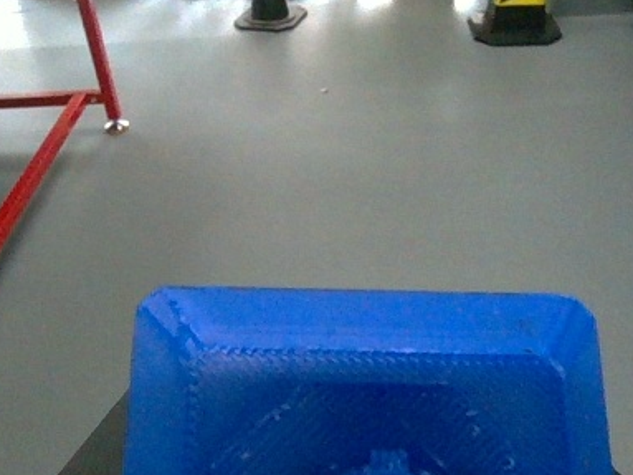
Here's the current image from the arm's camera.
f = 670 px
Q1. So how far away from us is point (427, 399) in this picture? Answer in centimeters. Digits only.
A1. 6.2

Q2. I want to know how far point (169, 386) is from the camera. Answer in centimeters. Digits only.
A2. 6.1

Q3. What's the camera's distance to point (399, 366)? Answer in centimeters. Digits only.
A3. 6.1

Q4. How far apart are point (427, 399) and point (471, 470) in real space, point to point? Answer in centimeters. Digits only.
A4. 0.8

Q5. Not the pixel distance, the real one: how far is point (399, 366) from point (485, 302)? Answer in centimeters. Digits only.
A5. 1.4

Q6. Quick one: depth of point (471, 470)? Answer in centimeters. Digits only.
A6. 6.2

